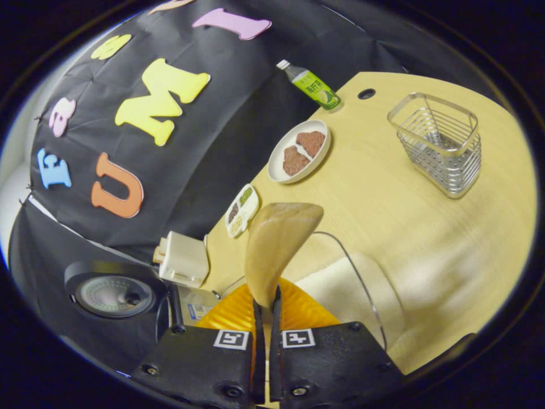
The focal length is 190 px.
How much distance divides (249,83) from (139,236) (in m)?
0.887

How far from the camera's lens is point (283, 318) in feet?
0.271

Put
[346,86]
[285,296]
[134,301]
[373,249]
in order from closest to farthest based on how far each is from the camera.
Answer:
[285,296]
[373,249]
[134,301]
[346,86]

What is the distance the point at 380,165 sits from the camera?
0.855 feet

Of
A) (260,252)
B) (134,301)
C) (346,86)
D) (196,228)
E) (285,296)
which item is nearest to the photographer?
(260,252)

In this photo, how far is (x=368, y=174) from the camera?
27.5 centimetres

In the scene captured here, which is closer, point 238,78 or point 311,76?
point 311,76

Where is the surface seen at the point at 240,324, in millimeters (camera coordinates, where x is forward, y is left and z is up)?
(77, 16, -72)

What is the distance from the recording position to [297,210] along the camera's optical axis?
0.279 ft

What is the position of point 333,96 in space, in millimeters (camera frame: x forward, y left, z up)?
(370, -158, 309)

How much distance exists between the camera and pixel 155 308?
306mm

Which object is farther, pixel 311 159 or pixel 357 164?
pixel 311 159

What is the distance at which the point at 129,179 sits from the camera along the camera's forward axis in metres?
0.576

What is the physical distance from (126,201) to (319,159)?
78.0cm

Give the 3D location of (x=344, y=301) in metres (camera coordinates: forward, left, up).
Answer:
(0.198, -0.097, -0.145)

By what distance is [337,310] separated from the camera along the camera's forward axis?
0.195m

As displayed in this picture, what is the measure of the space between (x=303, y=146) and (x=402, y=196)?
0.301 meters

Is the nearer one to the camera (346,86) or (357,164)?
(357,164)

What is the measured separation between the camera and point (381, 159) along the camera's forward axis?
0.858ft

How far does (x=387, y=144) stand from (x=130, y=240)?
1056 mm

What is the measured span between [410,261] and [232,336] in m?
0.212

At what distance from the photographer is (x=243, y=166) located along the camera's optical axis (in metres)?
0.670

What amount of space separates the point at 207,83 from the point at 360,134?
20.61 inches
